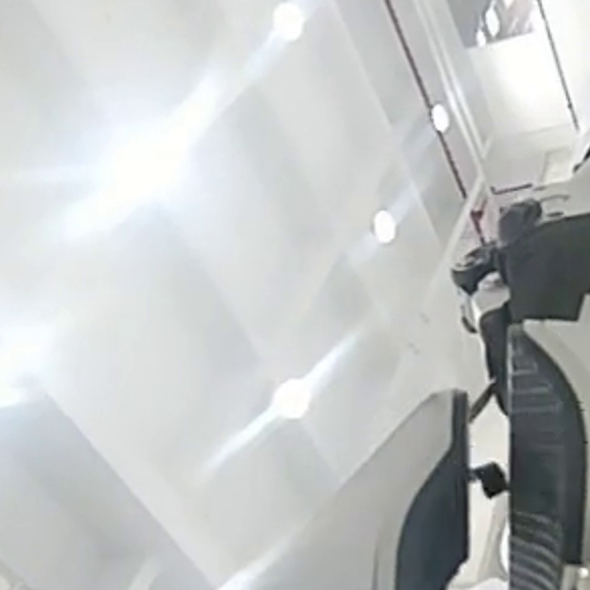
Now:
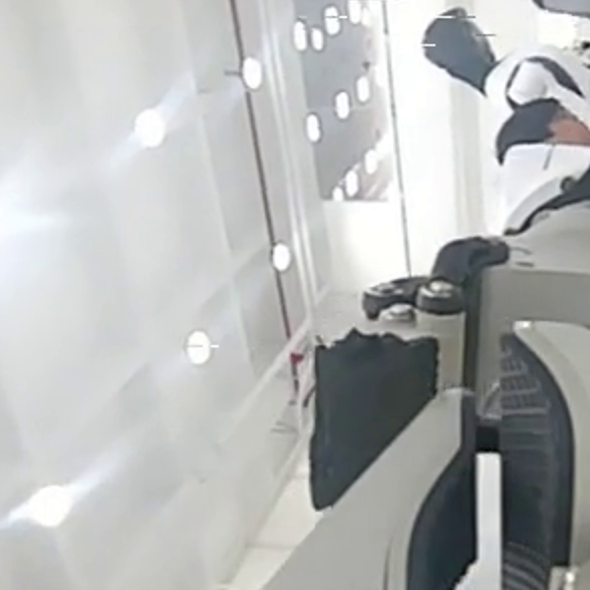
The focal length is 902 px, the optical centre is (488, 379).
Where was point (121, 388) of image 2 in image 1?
[323, 280]
